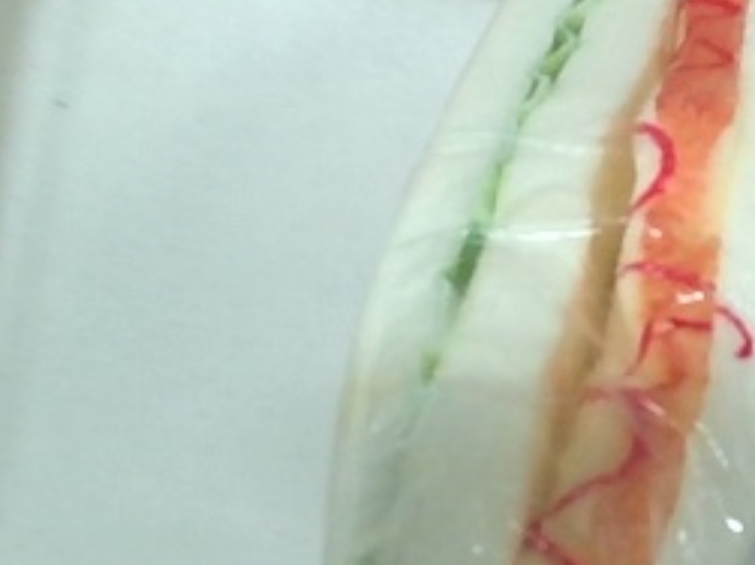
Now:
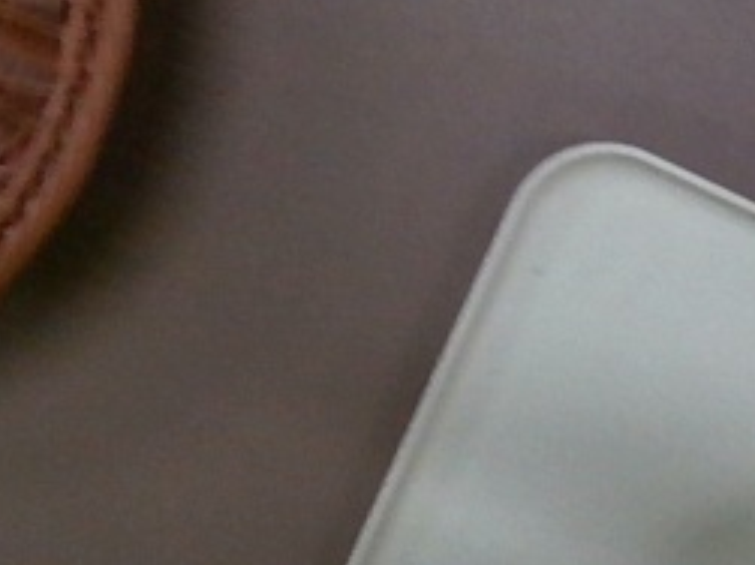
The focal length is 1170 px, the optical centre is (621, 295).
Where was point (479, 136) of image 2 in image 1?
out of view
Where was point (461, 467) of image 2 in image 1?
[21, 431]
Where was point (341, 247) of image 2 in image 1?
out of view
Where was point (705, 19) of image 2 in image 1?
out of view
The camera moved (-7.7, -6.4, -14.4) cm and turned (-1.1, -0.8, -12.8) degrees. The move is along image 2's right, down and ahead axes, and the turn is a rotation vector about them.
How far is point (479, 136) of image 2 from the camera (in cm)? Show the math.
Match in image 1: out of view, so can't triangulate
Estimated depth ≈ 39.6 cm
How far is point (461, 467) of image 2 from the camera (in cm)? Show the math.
Match in image 1: (21, 431)
Lens distortion: small
With the camera's turn undone = (21, 431) rotated by (1.1, 0.8, 12.8) degrees = (29, 274)
Shift in x = 29 - 461 = -432 px
Pixels from centre = 29 - 621 = -592 px
Depth = (focal length * move right - pixels from centre * move ahead) / shift = (1170 * (-7.7) - (-592) * (-14.4)) / (-432) = (-9009 - 8524.8) / (-432) = -17533.8 / (-432) = 40.6 cm
